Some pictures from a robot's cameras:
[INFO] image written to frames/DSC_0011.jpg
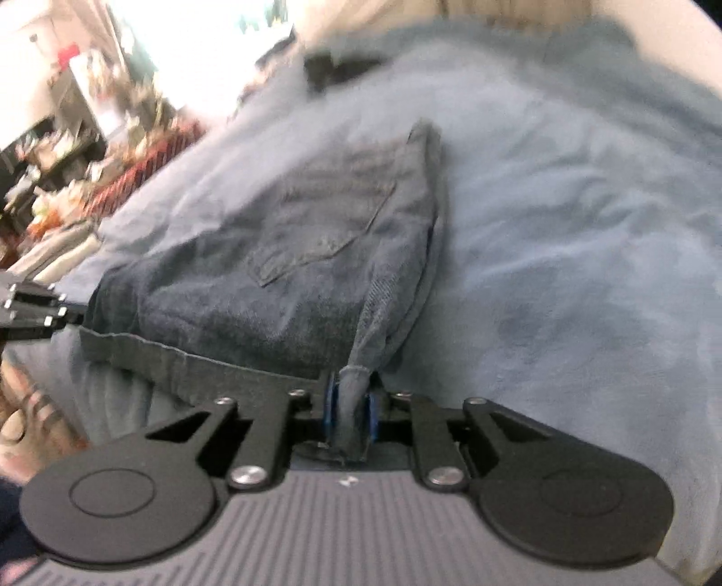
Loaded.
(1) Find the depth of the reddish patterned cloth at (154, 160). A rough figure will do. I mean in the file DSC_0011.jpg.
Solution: ~1411 mm
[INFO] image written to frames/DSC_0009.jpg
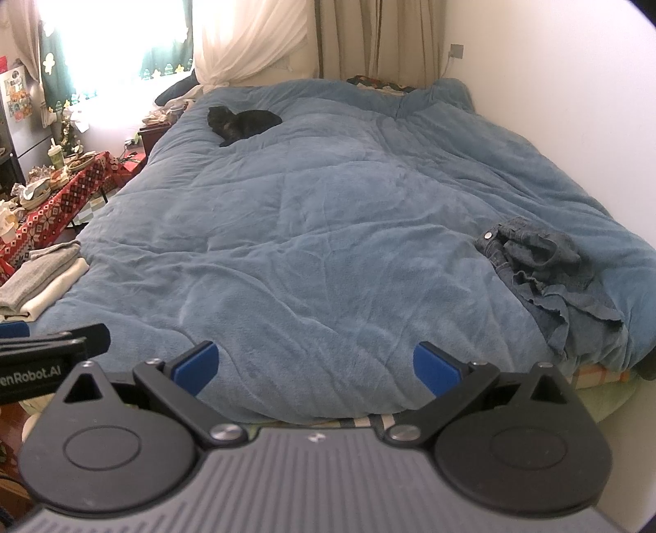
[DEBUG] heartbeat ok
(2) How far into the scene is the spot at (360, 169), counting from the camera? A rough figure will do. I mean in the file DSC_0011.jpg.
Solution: ~276 mm
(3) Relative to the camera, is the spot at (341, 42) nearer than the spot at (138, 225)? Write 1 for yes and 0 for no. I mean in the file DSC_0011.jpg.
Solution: 0
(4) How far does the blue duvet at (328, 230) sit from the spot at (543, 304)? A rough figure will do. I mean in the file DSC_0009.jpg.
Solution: ~408 mm
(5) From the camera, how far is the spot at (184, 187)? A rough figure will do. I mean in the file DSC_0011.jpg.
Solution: ~584 mm
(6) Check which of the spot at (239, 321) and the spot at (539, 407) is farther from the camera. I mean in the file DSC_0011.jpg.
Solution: the spot at (239, 321)
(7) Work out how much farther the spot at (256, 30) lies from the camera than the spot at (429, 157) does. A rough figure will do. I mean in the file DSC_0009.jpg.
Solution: ~398 mm
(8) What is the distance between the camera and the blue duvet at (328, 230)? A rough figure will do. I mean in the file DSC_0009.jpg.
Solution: ~571 mm
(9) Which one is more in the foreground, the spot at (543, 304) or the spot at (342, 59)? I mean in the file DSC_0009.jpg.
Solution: the spot at (543, 304)
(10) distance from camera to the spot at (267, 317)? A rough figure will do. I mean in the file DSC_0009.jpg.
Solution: ~452 mm
